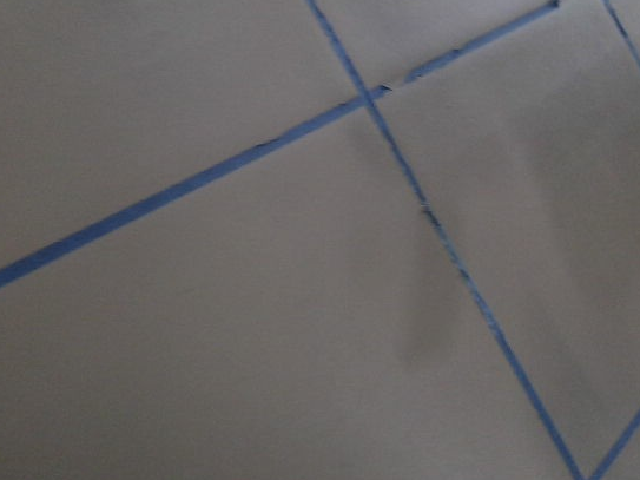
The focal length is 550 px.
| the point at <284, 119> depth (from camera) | 42.1 centimeters |
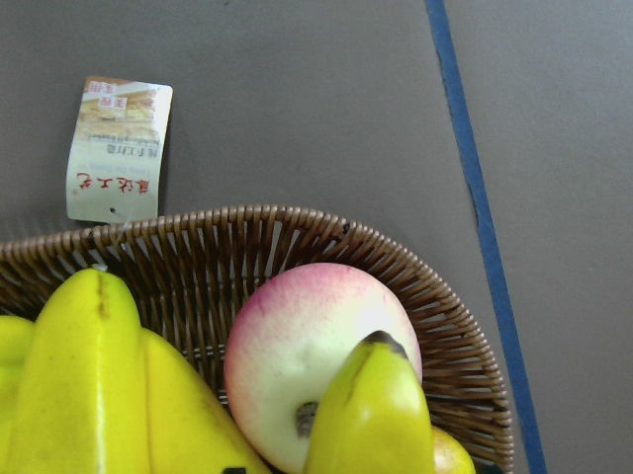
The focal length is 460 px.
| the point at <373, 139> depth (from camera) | 24.4 centimeters |
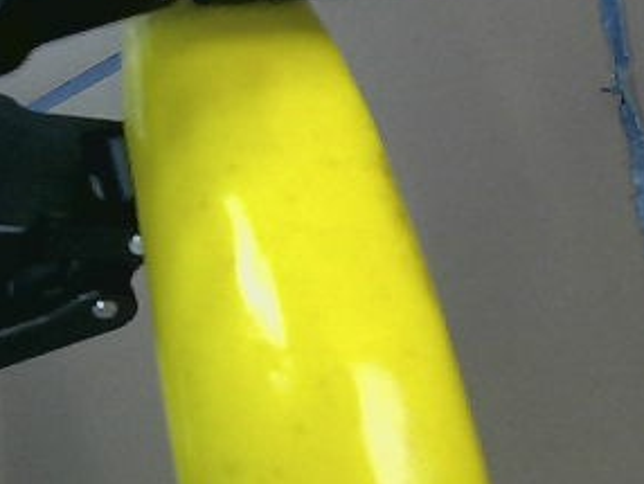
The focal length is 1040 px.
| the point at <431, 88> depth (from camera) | 39.6 centimeters |
